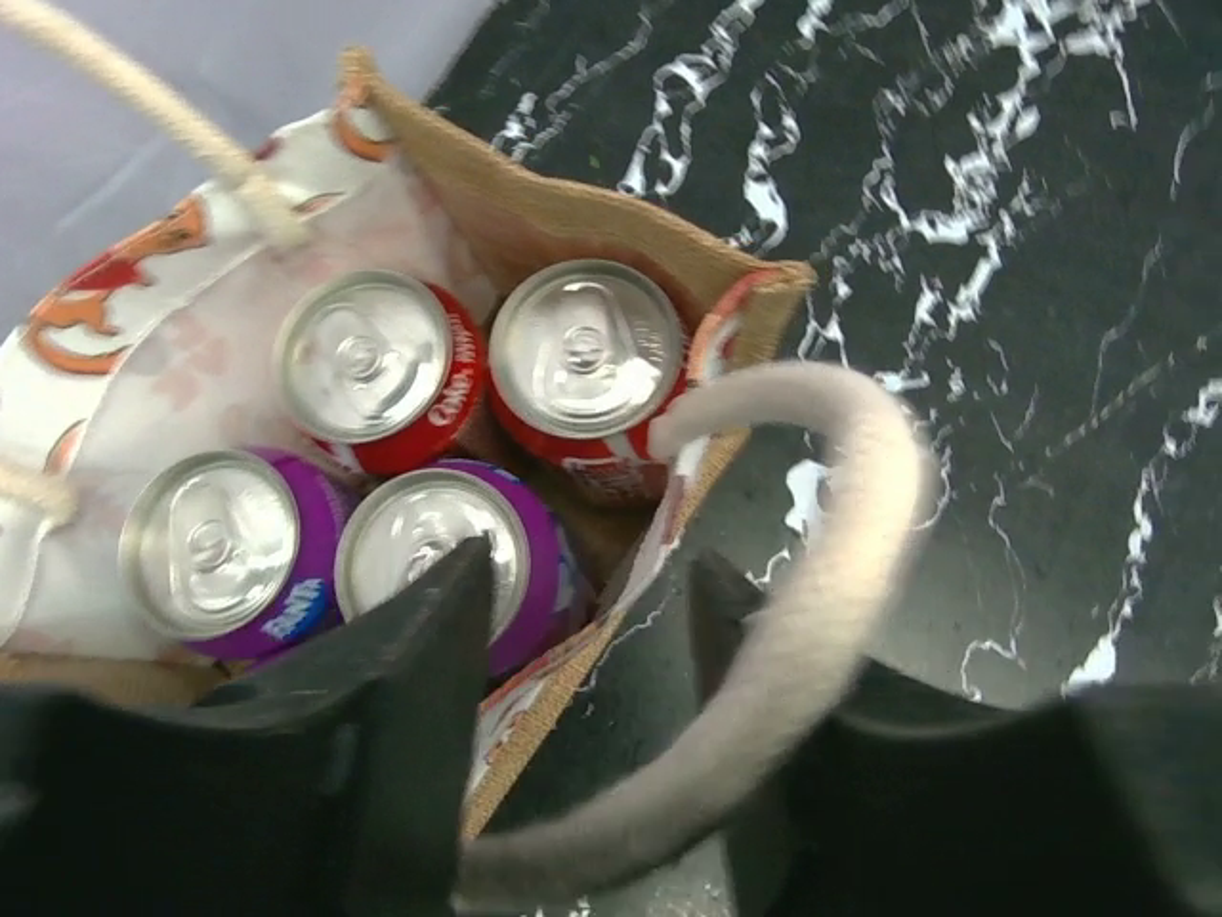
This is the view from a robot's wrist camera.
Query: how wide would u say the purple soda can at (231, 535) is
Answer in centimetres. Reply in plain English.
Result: From the image, the width of the purple soda can at (231, 535) is estimated at 6.0 centimeters.
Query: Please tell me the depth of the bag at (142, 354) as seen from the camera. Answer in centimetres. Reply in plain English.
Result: In camera coordinates, the bag at (142, 354) has a depth of 22.5 centimeters.
